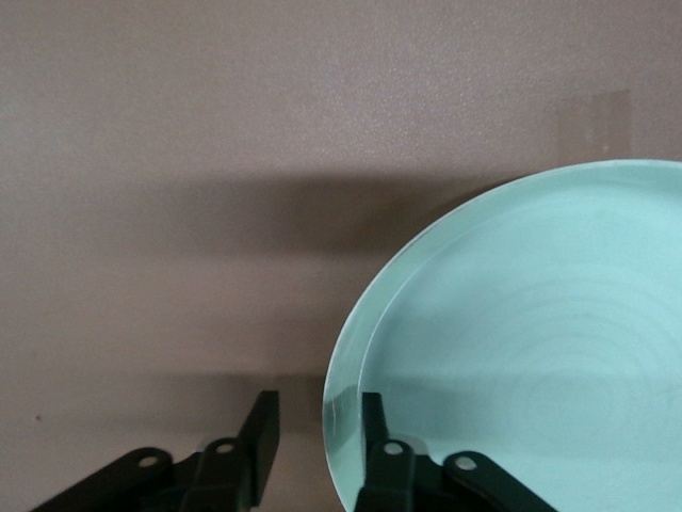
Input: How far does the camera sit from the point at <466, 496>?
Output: 3.9 inches
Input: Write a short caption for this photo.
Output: Robot gripper above a pale turquoise plate
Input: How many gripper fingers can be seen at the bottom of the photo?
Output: Two fingers
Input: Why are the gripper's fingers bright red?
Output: The gripper's fingers are actually black, not red.
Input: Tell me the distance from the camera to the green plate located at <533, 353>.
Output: 6.2 inches
